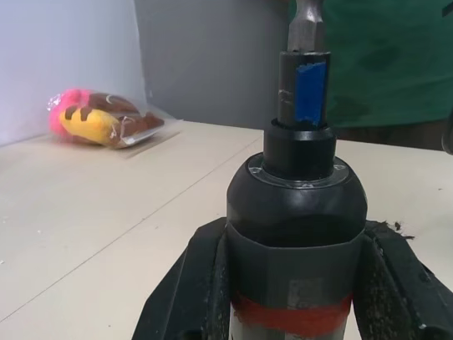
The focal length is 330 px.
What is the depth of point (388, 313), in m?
0.07
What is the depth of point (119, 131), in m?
0.54
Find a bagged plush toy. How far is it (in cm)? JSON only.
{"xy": [86, 116], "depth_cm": 57.4}
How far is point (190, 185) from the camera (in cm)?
42.8
